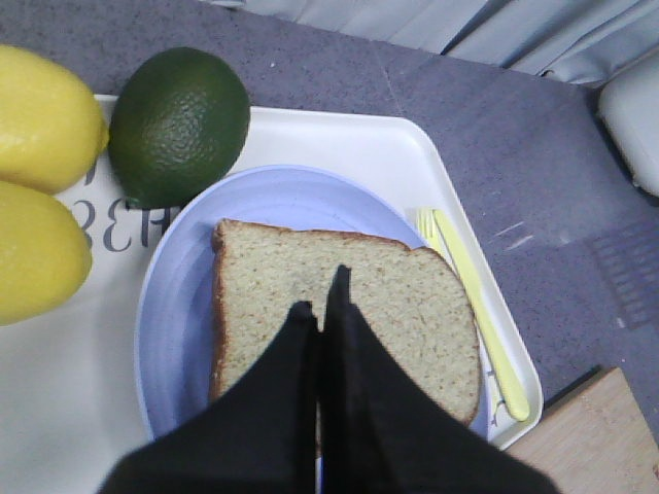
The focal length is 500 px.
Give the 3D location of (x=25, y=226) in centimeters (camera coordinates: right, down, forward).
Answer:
(-11.0, 0.1, 18.4)

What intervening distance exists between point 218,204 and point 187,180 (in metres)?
0.037

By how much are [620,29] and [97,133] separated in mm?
695

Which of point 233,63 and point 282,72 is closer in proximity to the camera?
point 233,63

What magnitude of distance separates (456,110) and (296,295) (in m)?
0.368

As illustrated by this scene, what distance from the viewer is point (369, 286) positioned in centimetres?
26.9

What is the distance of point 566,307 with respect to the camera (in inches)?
20.00

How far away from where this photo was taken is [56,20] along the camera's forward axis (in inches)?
11.41

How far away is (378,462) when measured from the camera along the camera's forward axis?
64 millimetres

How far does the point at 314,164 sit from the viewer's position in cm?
37.2

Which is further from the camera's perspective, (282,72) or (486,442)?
(282,72)

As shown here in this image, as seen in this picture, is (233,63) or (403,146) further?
(403,146)

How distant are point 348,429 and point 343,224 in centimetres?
27.7

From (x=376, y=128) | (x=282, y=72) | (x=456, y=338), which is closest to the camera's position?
(x=456, y=338)

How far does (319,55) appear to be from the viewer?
0.440 metres

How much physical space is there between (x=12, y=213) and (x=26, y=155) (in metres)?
0.029

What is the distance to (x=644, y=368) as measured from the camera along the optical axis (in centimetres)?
54.8

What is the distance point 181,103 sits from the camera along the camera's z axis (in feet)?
0.791

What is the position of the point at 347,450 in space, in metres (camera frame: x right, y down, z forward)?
(0.003, 0.035, 0.079)

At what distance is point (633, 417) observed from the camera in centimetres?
45.7

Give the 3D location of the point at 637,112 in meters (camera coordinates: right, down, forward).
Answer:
(0.430, -0.156, 0.712)

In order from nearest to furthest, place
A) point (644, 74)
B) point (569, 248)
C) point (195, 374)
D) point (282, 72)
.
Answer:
point (195, 374) < point (282, 72) < point (569, 248) < point (644, 74)

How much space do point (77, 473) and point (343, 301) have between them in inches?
6.48
